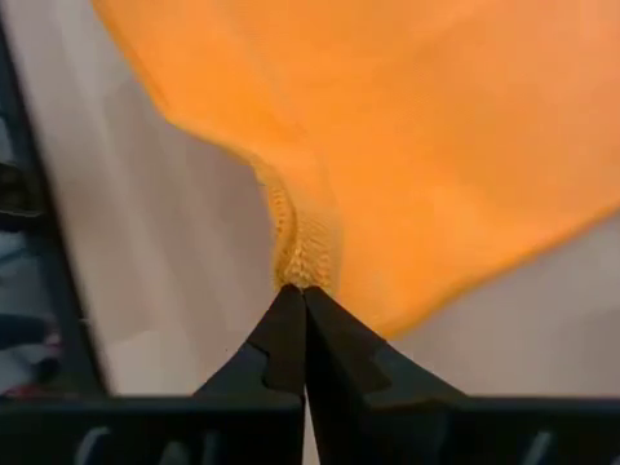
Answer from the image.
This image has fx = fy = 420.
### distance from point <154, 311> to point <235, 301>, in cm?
~6.0 cm

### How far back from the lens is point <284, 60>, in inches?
Approximately 11.1 in.

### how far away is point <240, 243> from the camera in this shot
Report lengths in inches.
About 11.1 in.

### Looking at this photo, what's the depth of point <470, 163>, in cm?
Estimated at 26.4 cm.

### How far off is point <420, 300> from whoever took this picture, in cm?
Depth: 25.3 cm.

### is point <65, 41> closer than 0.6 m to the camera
yep

